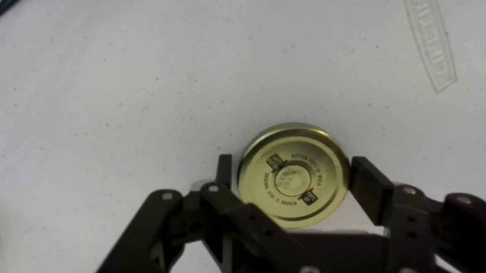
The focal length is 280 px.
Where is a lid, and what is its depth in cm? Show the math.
Pixel: (292, 178)
Endpoints: (249, 143), (340, 204)
Apparent size = √((340 − 249)² + (204 − 143)²) = 110 px
Actual size ≈ 6.6 cm
Distance = focal length × actual size ÷ apparent size = 280 × 6.6 ÷ 110 = 16.8 cm
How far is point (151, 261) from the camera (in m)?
0.08
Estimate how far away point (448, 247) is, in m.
0.12
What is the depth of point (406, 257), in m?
0.07
